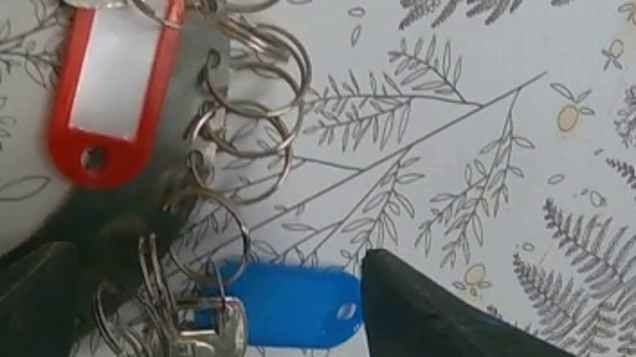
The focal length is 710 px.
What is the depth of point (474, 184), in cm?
20.4
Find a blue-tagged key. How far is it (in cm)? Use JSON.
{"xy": [301, 309], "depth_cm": 18.1}
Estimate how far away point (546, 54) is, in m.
0.205
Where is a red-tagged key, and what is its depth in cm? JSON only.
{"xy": [121, 56], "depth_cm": 14.4}
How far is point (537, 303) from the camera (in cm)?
22.8
